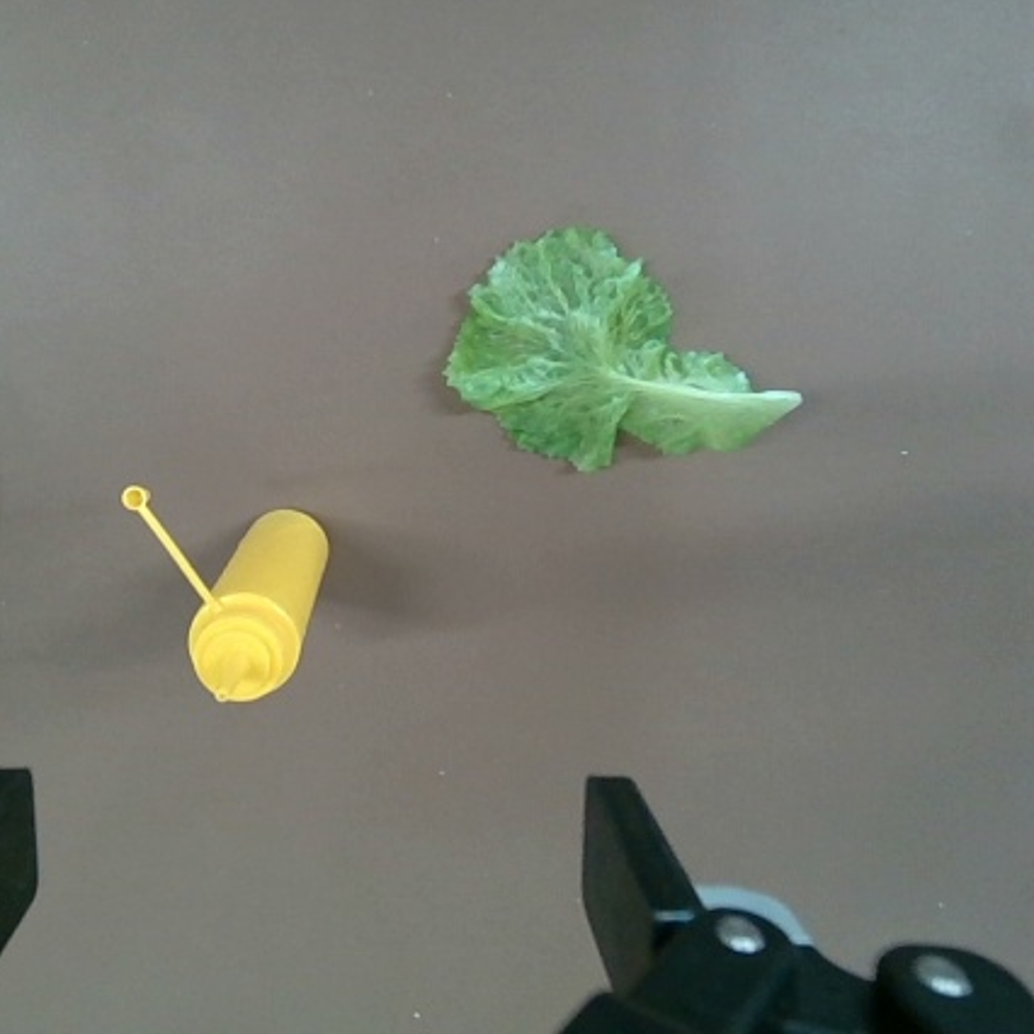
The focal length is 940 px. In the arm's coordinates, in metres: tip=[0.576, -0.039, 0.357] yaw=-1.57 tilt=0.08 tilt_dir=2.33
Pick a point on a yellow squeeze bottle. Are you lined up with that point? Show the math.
Yellow squeeze bottle: at (253, 620)
Where the gripper would land: (391, 451)
Gap right in the image ≈ -0.052 m
Gap up in the image ≈ -0.045 m
Image right, in the arm's axes = (cos(yaw), sin(yaw)) = (cos(-1.57), sin(-1.57)) = (0.001, -1.000)
Image up, in the arm's axes = (-sin(yaw), cos(yaw)) = (1.000, 0.001)
Move = gap right × image right + gap up × image up = -0.052 × (0.001, -1.000) + (-0.045) × (1.000, 0.001) = (-0.045, 0.052) m
Target = tip + move = (0.576, -0.039) + (-0.045, 0.052) = (0.531, 0.013) m
Distance to move = √((-0.045)² + 0.052²) = 0.069 m
Lined up (within 0.02 m)? 0.069 ≥ 0.02, so no
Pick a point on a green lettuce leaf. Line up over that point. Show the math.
Green lettuce leaf: at (559, 353)
Where the gripper would land: (391, 451)
Gap right in the image ≈ 0.089 m
Gap up in the image ≈ 0.054 m
Image right, in the arm's axes = (cos(yaw), sin(yaw)) = (cos(-1.57), sin(-1.57)) = (0.001, -1.000)
Image up, in the arm's axes = (-sin(yaw), cos(yaw)) = (1.000, 0.001)
Move = gap right × image right + gap up × image up = 0.089 × (0.001, -1.000) + 0.054 × (1.000, 0.001) = (0.054, -0.089) m
Target = tip + move = (0.576, -0.039) + (0.054, -0.089) = (0.630, -0.128) m
Distance to move = √(0.054² + (-0.089)²) = 0.104 m
Lined up before moving (within 0.02 m)? 0.104 ≥ 0.02, so no
